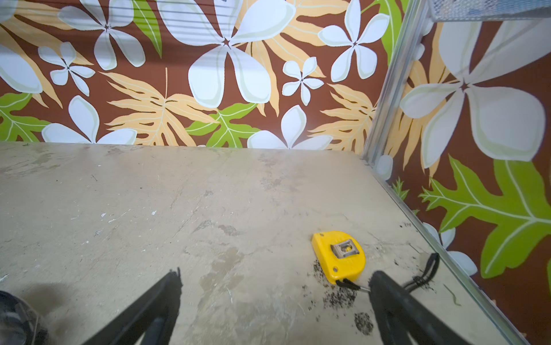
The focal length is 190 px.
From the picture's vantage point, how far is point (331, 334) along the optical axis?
7.33 inches

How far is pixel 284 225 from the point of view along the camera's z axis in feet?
0.97

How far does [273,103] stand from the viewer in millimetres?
471

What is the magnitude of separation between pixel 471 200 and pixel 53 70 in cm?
81.6

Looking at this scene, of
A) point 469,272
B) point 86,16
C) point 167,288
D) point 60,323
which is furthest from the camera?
point 86,16

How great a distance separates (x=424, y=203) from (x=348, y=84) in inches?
11.37

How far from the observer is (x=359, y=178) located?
0.41 m

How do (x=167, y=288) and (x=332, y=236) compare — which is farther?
(x=332, y=236)

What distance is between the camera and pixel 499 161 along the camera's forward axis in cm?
25.8

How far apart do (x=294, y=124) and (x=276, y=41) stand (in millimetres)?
178

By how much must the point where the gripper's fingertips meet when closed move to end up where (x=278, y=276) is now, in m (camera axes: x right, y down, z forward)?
(0.005, 0.065, 0.135)

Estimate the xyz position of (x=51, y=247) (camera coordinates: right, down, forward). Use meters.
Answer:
(-0.283, 0.089, 0.244)

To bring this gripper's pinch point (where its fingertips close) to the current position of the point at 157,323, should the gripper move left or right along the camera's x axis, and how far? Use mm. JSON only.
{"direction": "left", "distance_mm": 49}

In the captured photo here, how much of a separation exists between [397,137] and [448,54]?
171mm

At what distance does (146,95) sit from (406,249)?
578 millimetres

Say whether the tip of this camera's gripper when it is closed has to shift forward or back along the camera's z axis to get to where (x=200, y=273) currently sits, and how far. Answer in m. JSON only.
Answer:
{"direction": "forward", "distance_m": 0.133}

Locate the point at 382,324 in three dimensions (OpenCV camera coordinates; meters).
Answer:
(0.048, 0.062, 0.085)

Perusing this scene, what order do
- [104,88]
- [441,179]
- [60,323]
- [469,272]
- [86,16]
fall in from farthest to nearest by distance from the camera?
1. [104,88]
2. [86,16]
3. [441,179]
4. [469,272]
5. [60,323]

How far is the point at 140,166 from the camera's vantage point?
0.41 meters

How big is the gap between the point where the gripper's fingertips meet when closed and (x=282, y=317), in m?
0.13

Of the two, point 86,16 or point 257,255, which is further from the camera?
point 86,16

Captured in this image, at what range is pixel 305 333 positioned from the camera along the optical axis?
0.19 metres

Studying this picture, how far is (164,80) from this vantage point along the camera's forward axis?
0.43 metres

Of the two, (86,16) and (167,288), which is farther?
(86,16)

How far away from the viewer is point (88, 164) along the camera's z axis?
400 mm

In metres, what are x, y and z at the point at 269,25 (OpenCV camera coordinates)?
(-0.009, -0.279, 0.395)

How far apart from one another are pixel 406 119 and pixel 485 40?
0.549 feet
